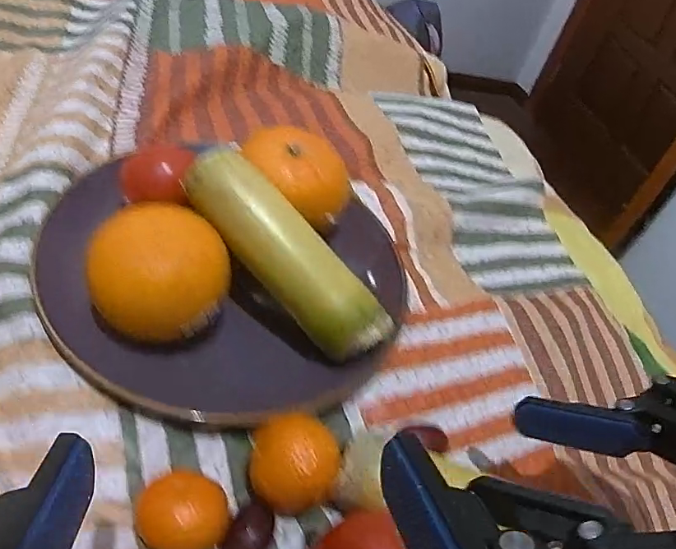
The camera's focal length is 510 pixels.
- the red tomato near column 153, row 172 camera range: 0.232 m
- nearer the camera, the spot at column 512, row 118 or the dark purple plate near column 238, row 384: The dark purple plate near column 238, row 384
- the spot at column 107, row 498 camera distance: 0.163 m
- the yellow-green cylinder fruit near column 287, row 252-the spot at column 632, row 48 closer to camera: The yellow-green cylinder fruit near column 287, row 252
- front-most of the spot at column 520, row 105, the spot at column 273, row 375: The spot at column 273, row 375
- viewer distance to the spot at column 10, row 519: 0.066 m
